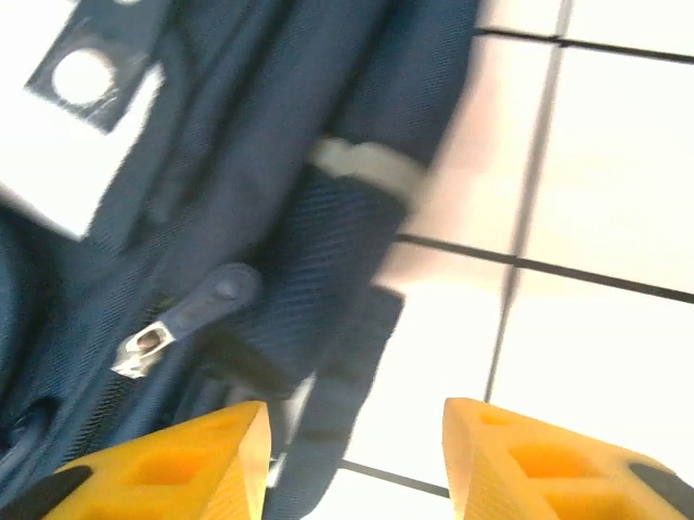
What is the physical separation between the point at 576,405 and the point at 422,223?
0.096 metres

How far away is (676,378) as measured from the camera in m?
0.167

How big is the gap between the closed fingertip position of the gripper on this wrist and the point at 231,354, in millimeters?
55

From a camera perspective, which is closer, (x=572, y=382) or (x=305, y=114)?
(x=305, y=114)

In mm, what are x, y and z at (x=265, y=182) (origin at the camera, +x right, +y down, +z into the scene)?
(-26, -26, 134)

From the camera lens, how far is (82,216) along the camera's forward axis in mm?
124

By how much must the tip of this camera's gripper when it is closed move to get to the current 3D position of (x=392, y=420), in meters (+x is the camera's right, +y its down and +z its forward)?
(0.017, 0.031, 0.085)

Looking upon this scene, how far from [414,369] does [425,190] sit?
7.7 cm

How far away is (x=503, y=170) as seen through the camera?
0.182 metres

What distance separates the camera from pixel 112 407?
128 mm

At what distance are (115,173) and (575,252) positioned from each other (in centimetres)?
17.1

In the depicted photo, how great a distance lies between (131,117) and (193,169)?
22mm

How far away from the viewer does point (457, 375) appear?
0.579 feet

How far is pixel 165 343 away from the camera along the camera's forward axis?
127mm

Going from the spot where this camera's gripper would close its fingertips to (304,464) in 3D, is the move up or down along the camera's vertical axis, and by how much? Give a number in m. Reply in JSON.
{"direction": "down", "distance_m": 0.045}

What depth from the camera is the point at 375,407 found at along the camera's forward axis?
7.05 inches

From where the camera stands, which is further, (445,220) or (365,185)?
(445,220)

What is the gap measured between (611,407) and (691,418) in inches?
1.15

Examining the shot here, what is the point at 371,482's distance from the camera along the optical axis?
17.6 cm

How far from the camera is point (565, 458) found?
0.070 m

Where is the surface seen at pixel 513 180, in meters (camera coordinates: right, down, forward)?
(0.071, -0.036, 0.181)

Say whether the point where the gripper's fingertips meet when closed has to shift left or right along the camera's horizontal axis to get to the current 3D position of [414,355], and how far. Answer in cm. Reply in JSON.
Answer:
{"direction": "right", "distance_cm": 2.6}

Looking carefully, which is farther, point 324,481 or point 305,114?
point 324,481

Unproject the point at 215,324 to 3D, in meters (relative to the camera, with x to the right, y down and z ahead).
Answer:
(-0.040, 0.018, 0.130)
